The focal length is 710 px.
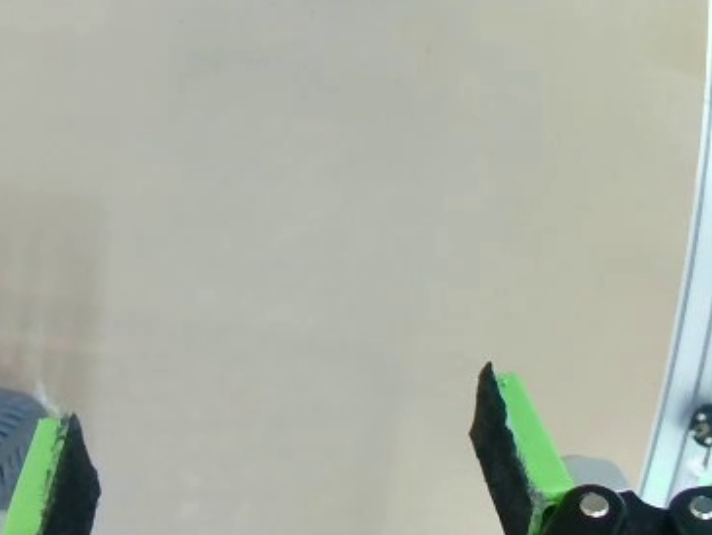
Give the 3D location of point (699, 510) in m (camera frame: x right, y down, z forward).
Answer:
(0.053, 0.037, 0.095)

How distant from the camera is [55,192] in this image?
30.2 cm

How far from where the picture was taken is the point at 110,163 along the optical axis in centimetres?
30.4

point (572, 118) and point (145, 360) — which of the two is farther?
point (572, 118)

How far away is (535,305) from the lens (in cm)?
34.2

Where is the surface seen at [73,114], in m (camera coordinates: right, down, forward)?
(-0.128, -0.070, 0.300)

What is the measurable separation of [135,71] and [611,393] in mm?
286

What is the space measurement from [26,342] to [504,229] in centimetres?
23.4

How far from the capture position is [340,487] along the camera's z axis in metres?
0.336

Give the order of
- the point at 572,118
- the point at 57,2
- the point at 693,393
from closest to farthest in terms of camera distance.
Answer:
the point at 57,2
the point at 572,118
the point at 693,393

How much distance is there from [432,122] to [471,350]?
11.0cm

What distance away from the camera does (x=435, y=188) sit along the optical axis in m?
0.328

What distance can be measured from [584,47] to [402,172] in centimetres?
11.5

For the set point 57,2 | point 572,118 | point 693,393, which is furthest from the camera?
point 693,393

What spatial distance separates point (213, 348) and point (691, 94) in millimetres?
280

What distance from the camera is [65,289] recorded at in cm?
30.7

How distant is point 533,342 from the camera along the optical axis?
344 mm

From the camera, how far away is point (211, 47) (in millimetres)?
306

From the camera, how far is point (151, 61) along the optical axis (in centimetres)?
30.3

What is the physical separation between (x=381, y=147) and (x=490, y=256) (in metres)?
0.074

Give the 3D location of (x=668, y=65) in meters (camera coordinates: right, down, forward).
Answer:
(0.168, -0.105, 0.342)

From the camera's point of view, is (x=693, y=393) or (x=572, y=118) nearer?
(x=572, y=118)
